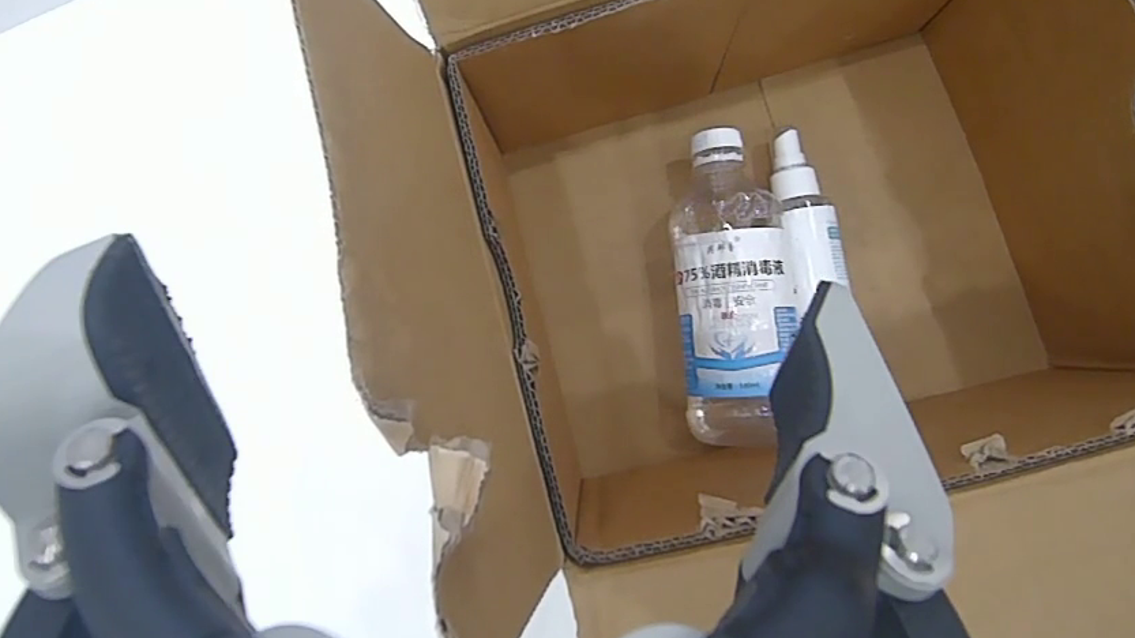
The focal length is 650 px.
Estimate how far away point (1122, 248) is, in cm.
30.0
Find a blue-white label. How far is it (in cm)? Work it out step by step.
Location: (736, 301)
Edges: (730, 231), (746, 397)
Size in pixels = sqrt((746 - 730)**2 + (397 - 231)**2) = 167 px
Real size ~ 9.0 cm
Depth = focal length * real size / size in pixels = 650 * 9.0 / 167 = 35.0 cm
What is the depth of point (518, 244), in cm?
38.8
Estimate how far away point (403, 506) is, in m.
0.435
